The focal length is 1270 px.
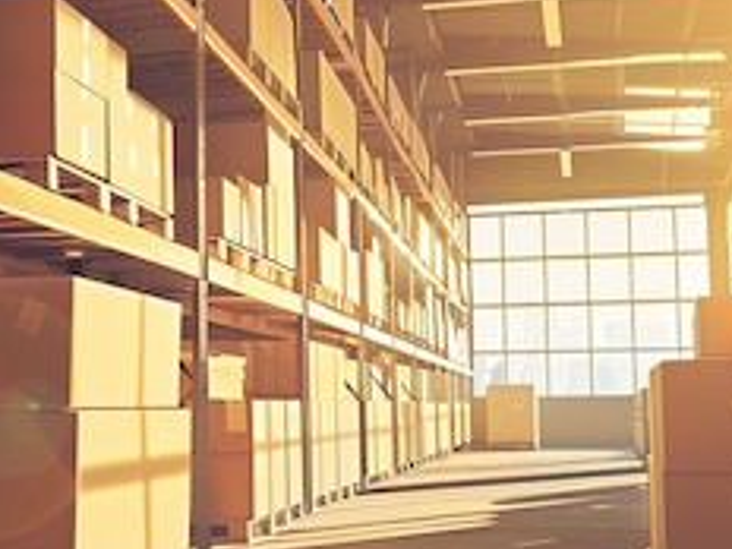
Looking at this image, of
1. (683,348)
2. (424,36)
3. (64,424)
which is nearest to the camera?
(64,424)

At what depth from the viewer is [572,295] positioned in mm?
30951

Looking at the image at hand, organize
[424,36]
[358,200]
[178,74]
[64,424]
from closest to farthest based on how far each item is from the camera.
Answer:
[64,424], [178,74], [358,200], [424,36]

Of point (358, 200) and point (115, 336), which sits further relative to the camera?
point (358, 200)

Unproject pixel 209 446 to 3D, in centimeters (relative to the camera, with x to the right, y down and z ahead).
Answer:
(-100, 110, 808)

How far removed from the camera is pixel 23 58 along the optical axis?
510cm

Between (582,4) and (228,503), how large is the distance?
11.7m

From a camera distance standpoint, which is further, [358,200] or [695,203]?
[695,203]

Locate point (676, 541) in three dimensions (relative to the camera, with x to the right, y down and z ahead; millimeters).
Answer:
(1252, 1094, 5462)

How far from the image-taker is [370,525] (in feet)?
33.0

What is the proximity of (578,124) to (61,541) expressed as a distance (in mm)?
21751

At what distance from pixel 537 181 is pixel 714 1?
11614 millimetres

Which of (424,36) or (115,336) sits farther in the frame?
(424,36)

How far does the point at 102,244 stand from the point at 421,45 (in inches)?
548

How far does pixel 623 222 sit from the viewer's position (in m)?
31.1

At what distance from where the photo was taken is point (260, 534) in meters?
9.10

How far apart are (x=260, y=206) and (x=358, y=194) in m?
4.52

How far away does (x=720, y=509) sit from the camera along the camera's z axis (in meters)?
5.51

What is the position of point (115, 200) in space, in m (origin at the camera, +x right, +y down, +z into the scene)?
(-1.18, -0.35, 5.91)

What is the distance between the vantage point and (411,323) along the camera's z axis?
17.8 meters

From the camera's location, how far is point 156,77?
8.91m

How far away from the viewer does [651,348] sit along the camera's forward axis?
100 ft

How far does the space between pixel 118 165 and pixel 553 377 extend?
84.8ft
